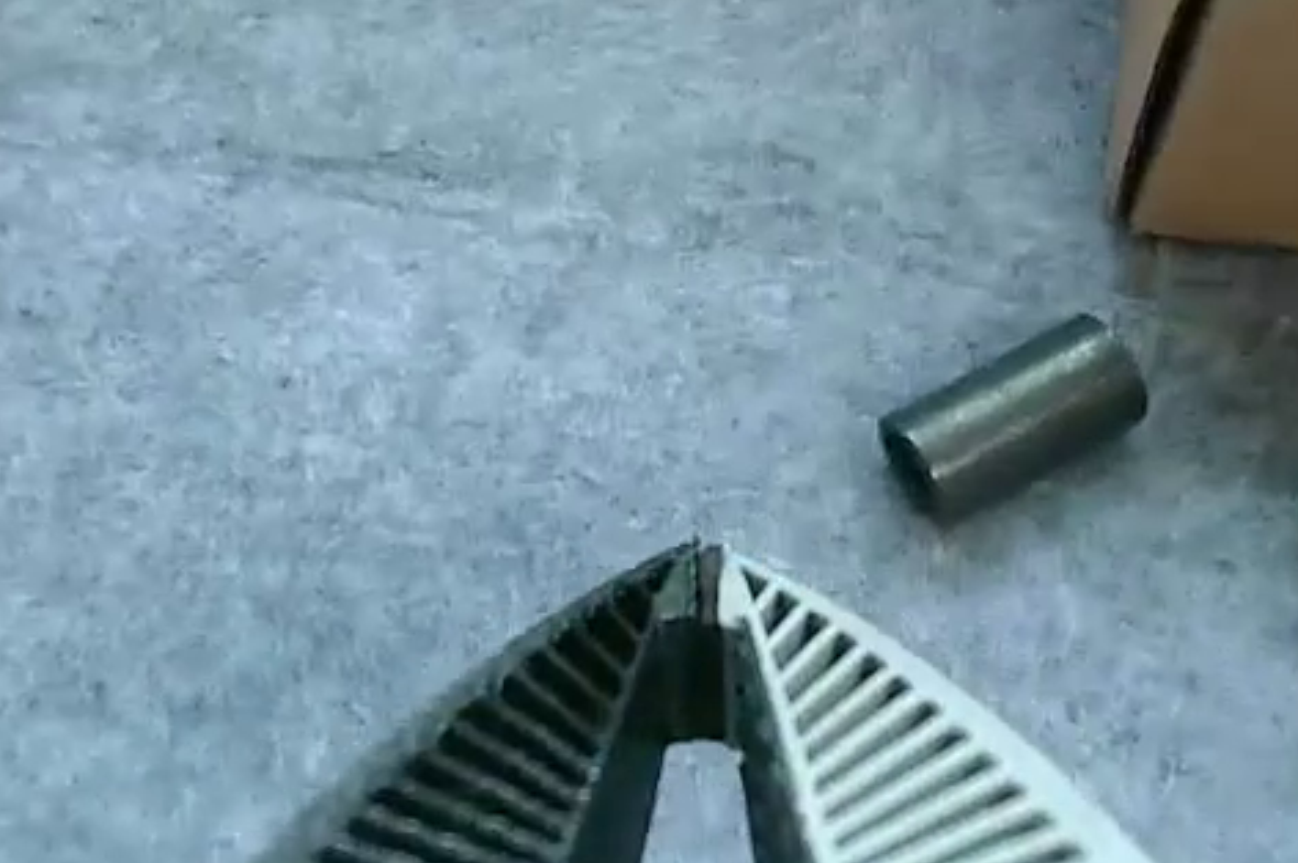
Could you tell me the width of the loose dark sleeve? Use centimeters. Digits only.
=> 1.6
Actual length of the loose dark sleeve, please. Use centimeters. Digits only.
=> 3.6
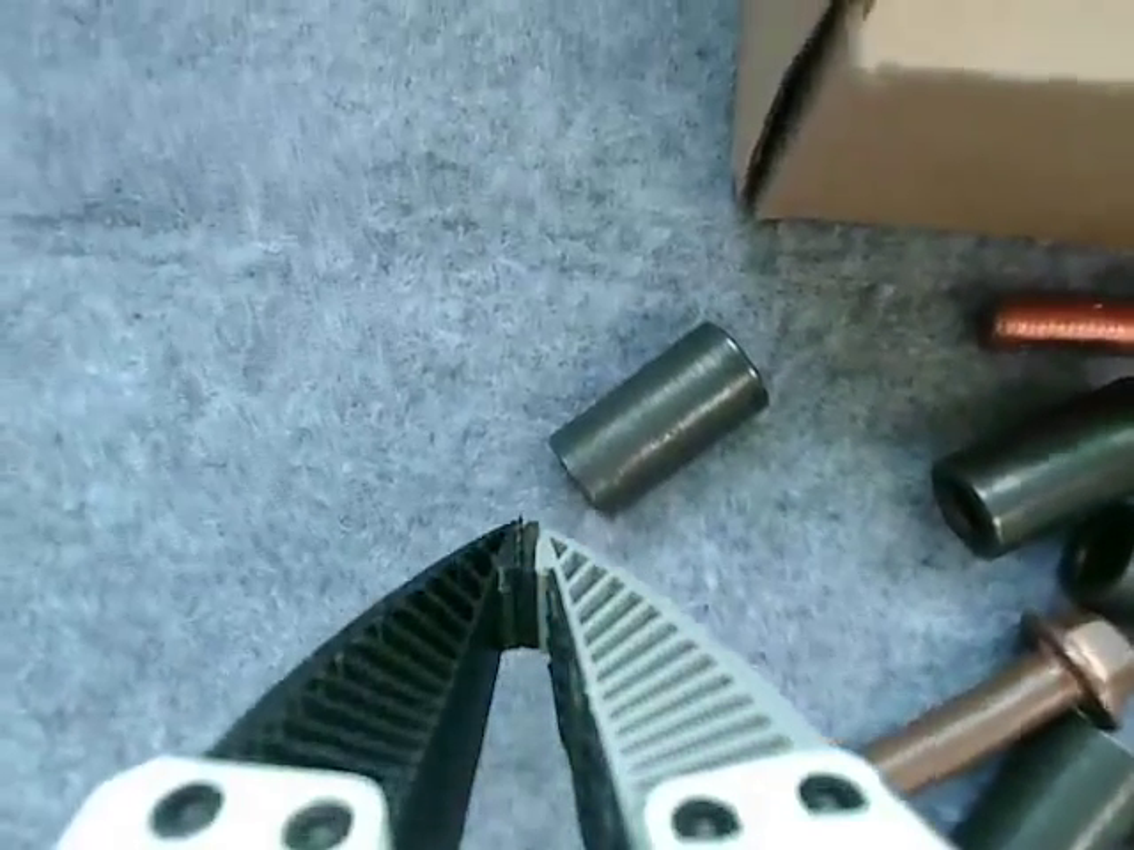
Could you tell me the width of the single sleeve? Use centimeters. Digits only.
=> 1.6
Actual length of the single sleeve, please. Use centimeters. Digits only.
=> 3.3
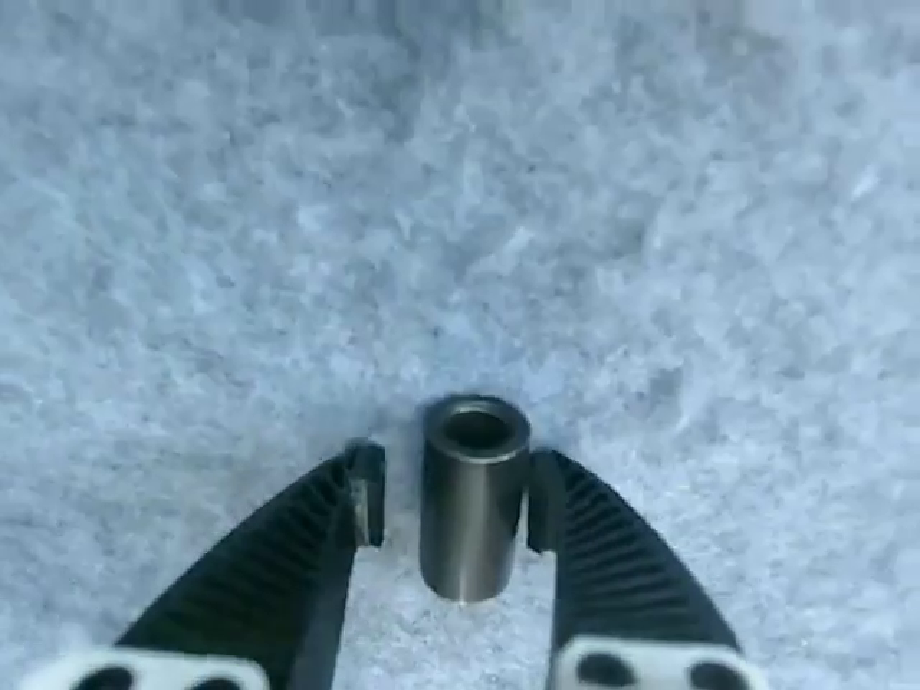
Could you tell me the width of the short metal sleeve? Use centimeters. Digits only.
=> 1.7
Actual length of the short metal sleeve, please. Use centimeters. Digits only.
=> 3.8
